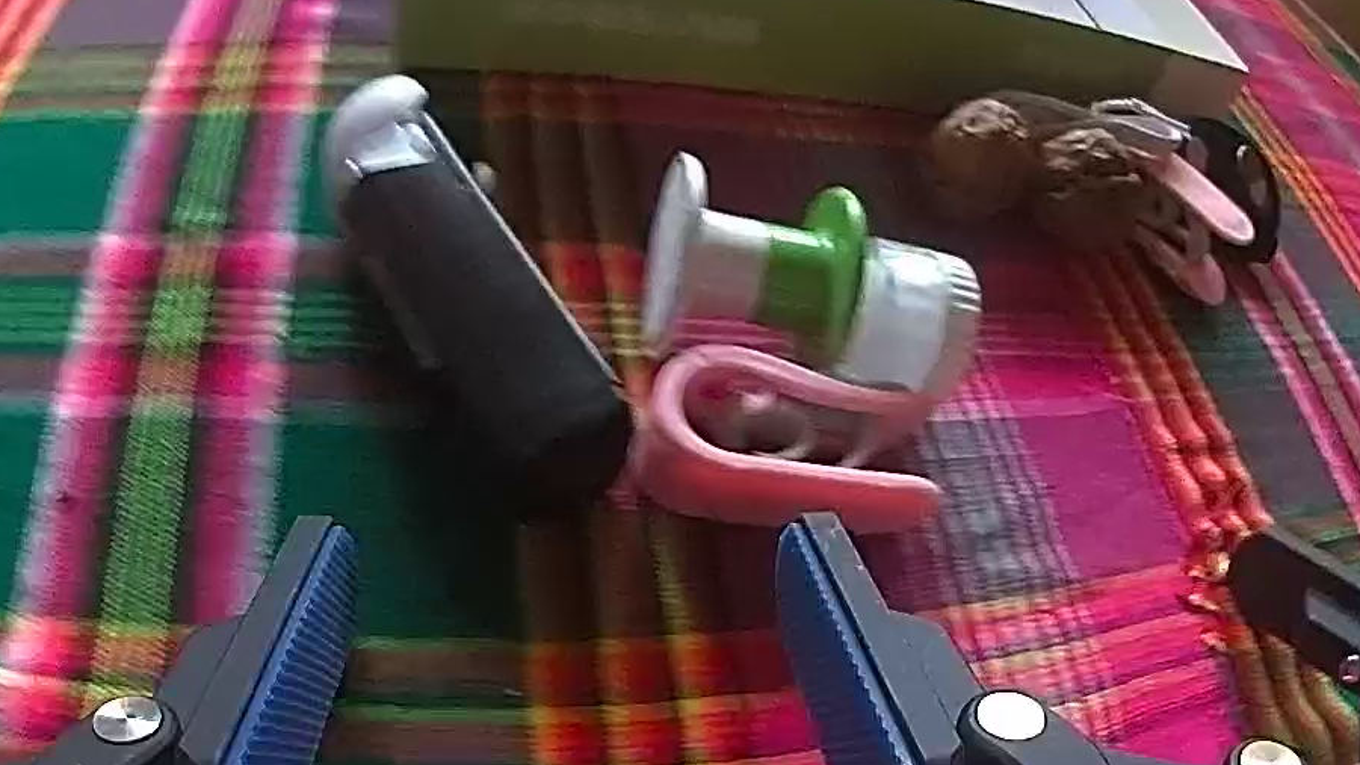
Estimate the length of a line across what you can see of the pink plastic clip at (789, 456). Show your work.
Real span ≈ 2.4 cm
Edges: (776, 523), (806, 369)
Apparent span = √((806 − 776)² + (523 − 369)²) = 157 px
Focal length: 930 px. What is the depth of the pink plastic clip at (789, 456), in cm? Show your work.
Distance from the camera = focal length × real span / apparent span = 930 × 2.4 / 157 = 14.2 cm
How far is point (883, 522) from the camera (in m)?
0.13
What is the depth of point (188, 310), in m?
0.15
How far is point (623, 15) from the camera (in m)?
0.20
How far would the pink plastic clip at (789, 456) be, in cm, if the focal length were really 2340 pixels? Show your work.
Distance from the camera = focal length × real span / apparent span = 2340 × 2.4 / 157 = 35.8 cm
